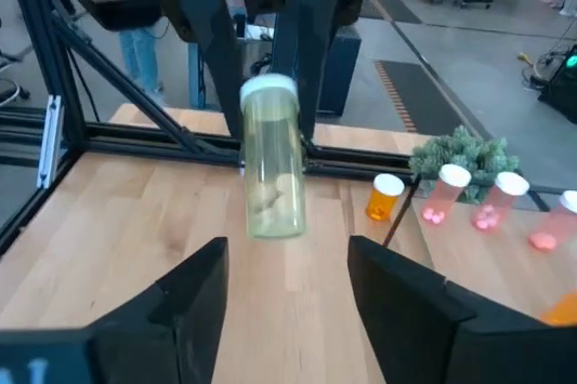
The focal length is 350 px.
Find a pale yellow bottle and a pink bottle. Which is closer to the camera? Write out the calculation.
Pale yellow bottle: pixel (276, 209), depth ≈ 12.9 cm
Pink bottle: pixel (512, 185), depth ≈ 32.7 cm
Comparison: 12.9 < 32.7
Closer to the camera: pale yellow bottle
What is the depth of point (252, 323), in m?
0.419
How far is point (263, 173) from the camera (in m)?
0.134
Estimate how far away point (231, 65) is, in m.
0.147
